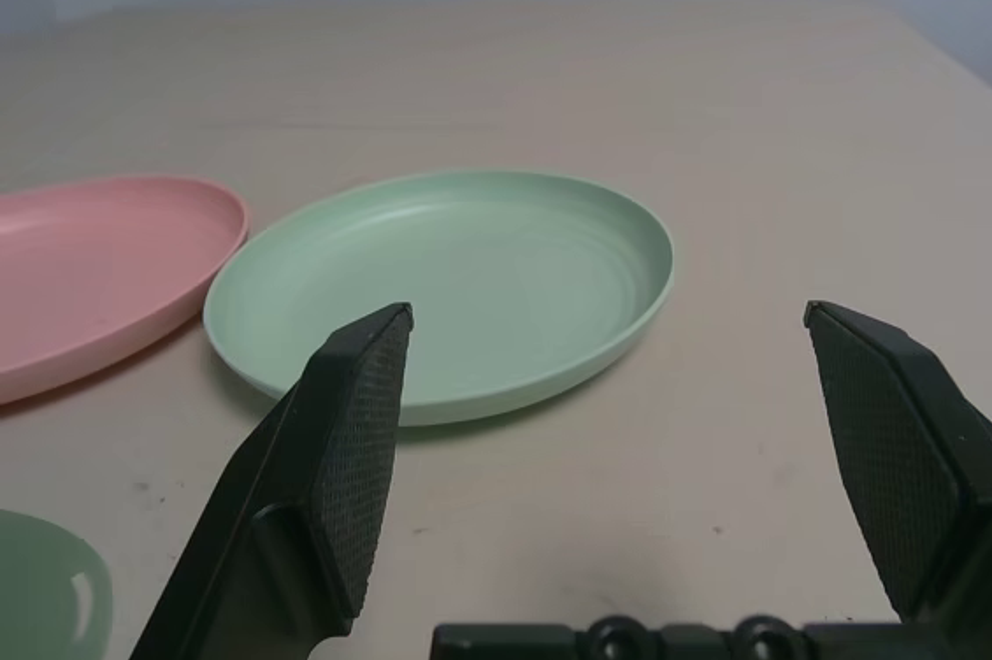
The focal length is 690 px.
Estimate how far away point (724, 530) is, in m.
0.206
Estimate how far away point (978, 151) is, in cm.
41.6
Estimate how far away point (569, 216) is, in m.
0.361
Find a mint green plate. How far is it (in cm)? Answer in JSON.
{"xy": [532, 276], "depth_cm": 32.2}
